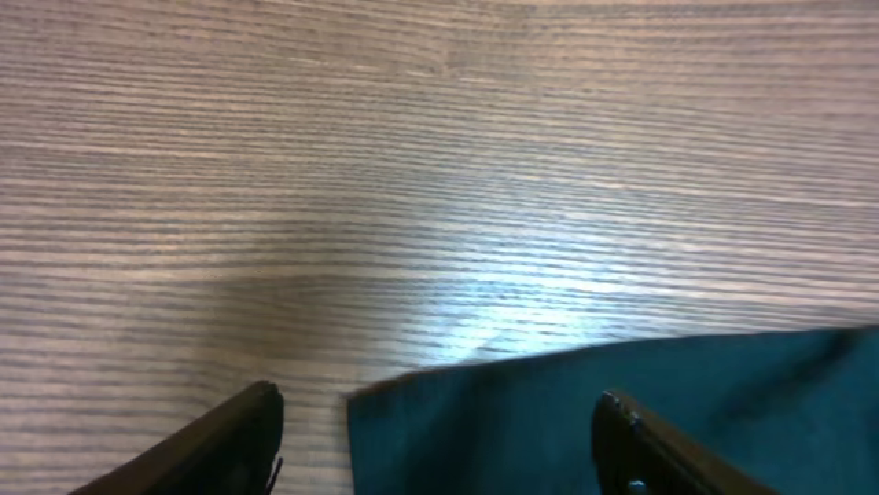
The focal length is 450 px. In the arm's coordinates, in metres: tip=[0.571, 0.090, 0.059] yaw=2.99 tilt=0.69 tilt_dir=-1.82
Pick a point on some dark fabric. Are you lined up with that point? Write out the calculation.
Dark fabric: pixel (462, 431)
Going straight down, the gripper lands at: (422, 386)
Error right in the picture ≈ 0.014 m
Error up in the picture ≈ -0.014 m
Picture right, in the arm's axes = (cos(yaw), sin(yaw)) = (cos(2.99), sin(2.99)) = (-0.989, 0.151)
Picture up, in the arm's axes = (-sin(yaw), cos(yaw)) = (-0.151, -0.989)
Move = error right × picture right + error up × picture up = 0.014 × (-0.989, 0.151) + (-0.014) × (-0.151, -0.989) = (-0.012, 0.016) m
Goal = tip + move = (0.571, 0.090) + (-0.012, 0.016) = (0.559, 0.106) m
Length of the move = √((-0.012)² + 0.016²) = 0.02000 m
Lined up (within 0.02 m)? 0.02000 ≥ 0.02, so no
